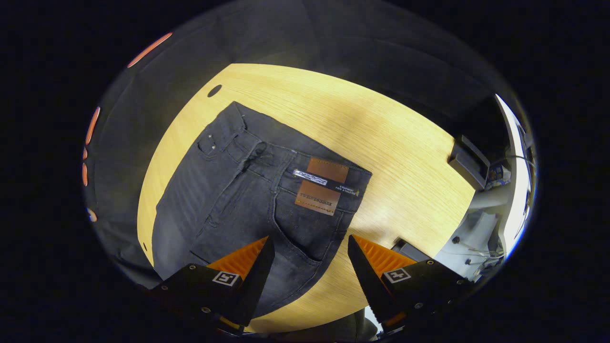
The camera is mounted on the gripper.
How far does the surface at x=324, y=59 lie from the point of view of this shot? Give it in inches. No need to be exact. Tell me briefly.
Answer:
That's 19 inches.
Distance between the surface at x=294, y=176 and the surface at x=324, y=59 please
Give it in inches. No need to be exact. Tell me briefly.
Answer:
Just about 26 inches.
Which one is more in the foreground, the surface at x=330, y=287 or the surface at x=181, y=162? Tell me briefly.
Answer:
Pretty sure it's the surface at x=330, y=287.
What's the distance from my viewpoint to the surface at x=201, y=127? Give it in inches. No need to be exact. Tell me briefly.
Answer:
Its depth is about 11 inches.
